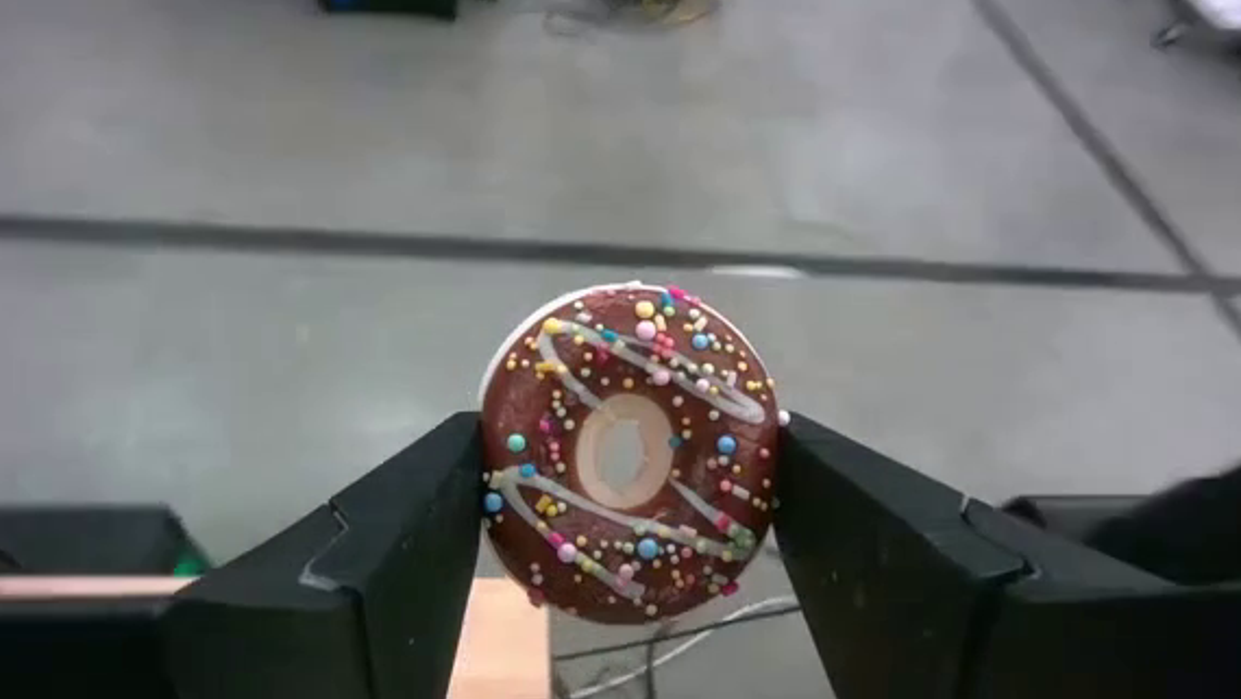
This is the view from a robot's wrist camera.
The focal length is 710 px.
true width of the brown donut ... 1.6 inches
